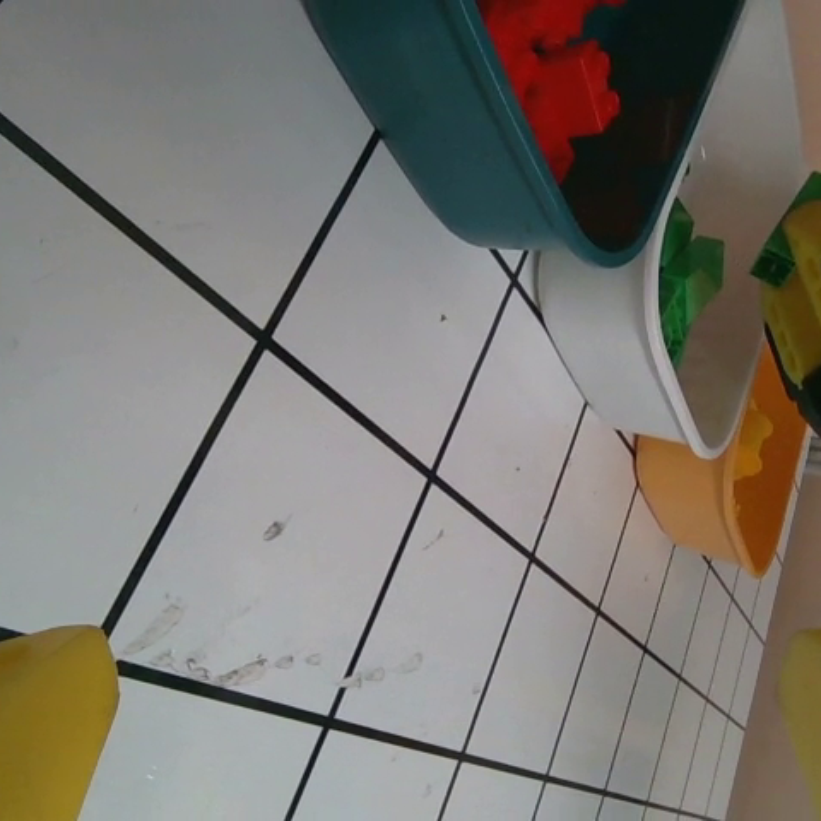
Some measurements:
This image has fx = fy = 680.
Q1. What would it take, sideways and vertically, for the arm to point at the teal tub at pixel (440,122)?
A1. Left 0.1 cm / up 6.0 cm

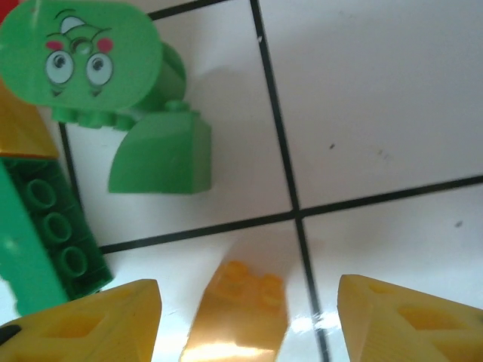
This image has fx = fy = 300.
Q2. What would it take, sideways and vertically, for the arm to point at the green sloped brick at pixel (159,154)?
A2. Left 3.1 cm / up 3.5 cm

